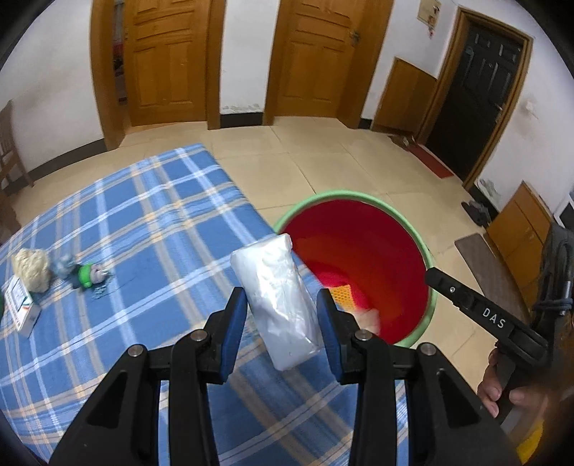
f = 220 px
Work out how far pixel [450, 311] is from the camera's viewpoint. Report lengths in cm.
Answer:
78.8 centimetres
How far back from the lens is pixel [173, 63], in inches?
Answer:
45.7 inches
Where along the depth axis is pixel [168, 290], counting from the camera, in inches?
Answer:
7.0 inches
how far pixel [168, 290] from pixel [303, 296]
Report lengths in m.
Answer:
0.136 metres
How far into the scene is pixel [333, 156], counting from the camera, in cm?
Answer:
148.0 centimetres
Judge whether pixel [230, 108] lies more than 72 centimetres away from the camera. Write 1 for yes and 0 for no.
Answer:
1
